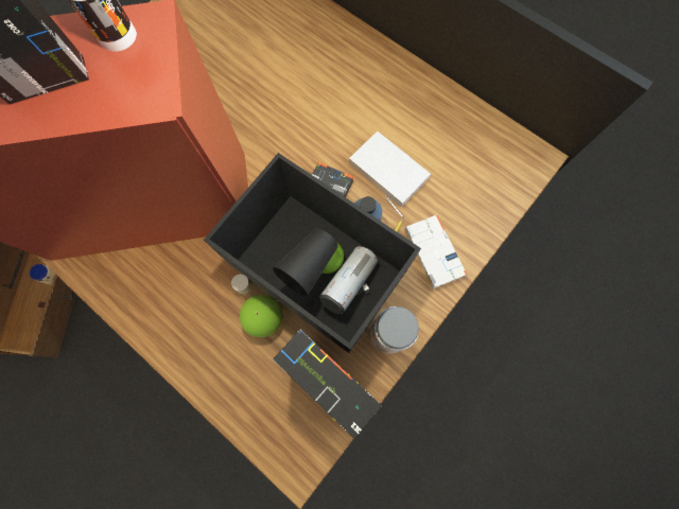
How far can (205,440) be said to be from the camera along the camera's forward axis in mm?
1526

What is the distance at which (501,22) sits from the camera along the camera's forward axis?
770 mm

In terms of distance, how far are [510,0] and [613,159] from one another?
4.628 feet

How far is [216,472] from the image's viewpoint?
1497mm

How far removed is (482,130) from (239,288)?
0.632 m

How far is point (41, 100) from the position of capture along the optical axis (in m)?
0.493

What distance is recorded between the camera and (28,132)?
48.2cm

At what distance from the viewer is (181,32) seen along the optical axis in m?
0.545

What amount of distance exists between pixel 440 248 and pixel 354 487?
1.078 metres

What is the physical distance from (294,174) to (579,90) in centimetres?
55.5

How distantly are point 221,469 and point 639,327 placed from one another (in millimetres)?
1689

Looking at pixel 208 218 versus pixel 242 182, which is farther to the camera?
pixel 242 182

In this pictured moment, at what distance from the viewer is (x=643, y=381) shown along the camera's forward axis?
1570 mm

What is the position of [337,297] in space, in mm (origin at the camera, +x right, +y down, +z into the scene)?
(-3, 77, 741)

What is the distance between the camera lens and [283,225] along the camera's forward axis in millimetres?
866

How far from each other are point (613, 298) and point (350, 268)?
1.403m

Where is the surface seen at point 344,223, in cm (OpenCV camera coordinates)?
(0.9, -6.1, 80.4)

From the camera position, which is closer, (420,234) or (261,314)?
(261,314)

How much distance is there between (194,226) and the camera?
801 mm

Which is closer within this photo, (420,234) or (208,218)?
(208,218)

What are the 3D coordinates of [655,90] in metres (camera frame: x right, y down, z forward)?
(1.464, -0.761, 1.915)
